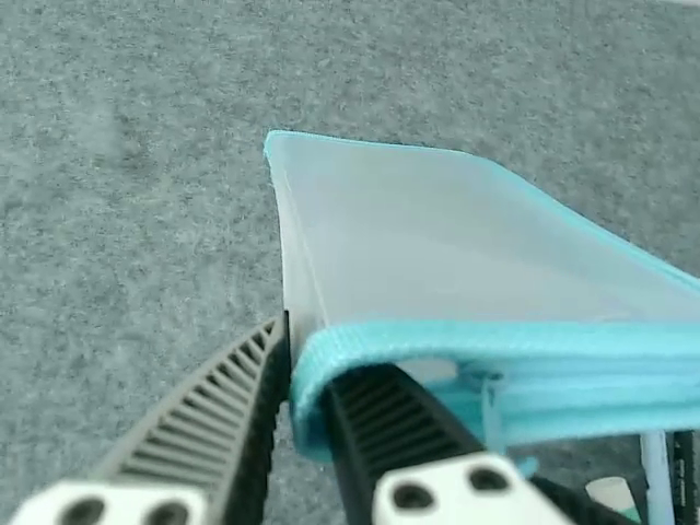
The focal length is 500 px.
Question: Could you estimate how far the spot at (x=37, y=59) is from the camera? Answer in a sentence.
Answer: The distance between the lens and the spot at (x=37, y=59) is 10.3 inches.

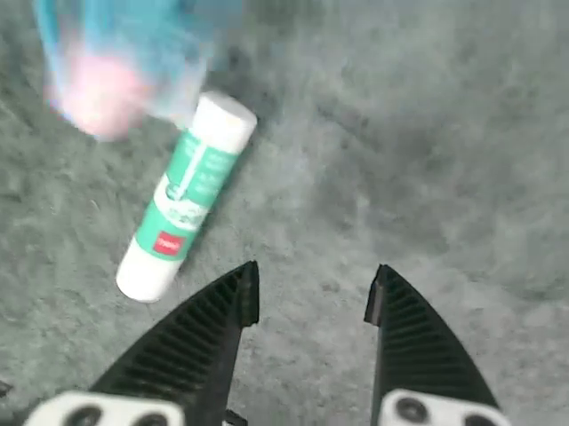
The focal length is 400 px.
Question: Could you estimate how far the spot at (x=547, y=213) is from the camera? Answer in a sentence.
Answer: The distance between the lens and the spot at (x=547, y=213) is 6.1 inches.

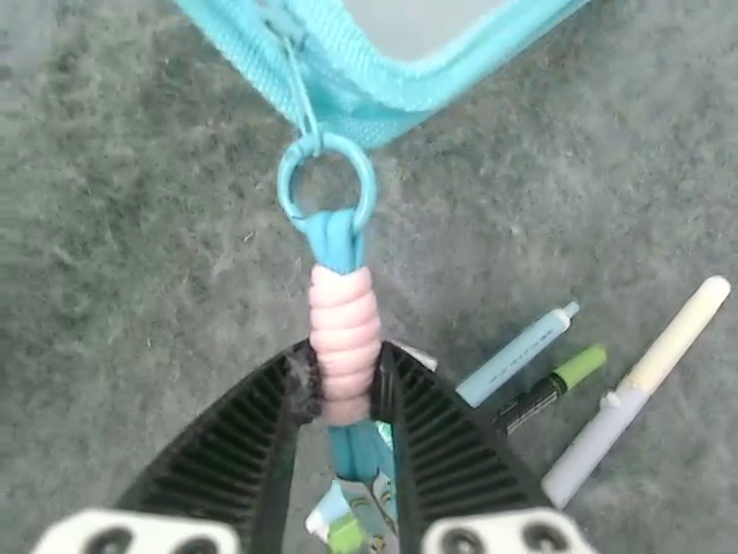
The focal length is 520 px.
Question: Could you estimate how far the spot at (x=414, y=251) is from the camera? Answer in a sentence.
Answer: The distance between the lens and the spot at (x=414, y=251) is 8.9 inches.

